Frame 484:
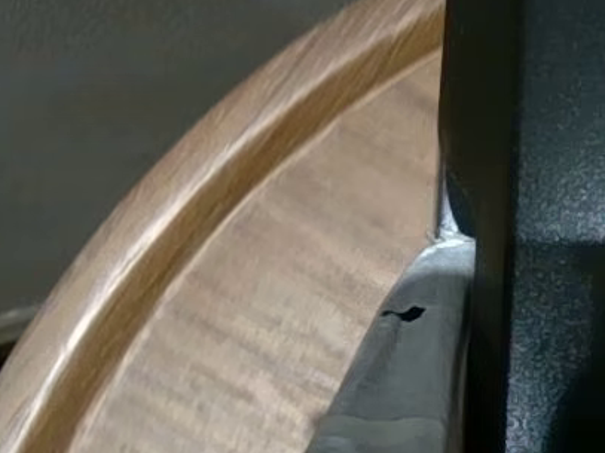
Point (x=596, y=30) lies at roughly 9.5 centimetres from the camera.
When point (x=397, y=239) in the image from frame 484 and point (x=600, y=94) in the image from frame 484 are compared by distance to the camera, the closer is point (x=600, y=94) in the image from frame 484.
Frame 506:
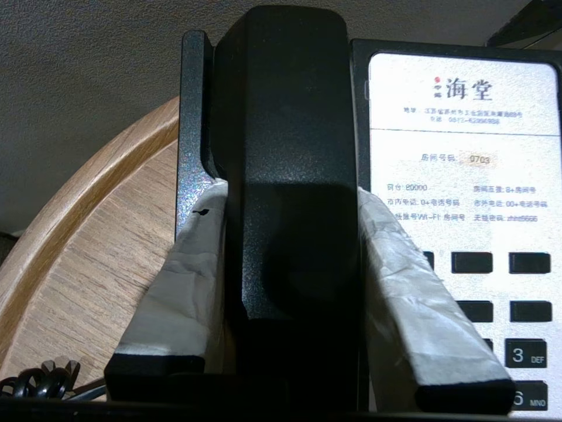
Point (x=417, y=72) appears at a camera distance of 13.8 centimetres.
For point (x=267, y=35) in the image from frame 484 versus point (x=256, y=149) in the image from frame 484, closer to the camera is point (x=256, y=149) in the image from frame 484.
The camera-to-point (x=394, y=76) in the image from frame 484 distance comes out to 21.4 centimetres.
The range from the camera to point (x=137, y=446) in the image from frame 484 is 20.5 centimetres.
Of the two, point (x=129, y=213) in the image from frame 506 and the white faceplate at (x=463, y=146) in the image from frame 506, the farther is point (x=129, y=213) in the image from frame 506.
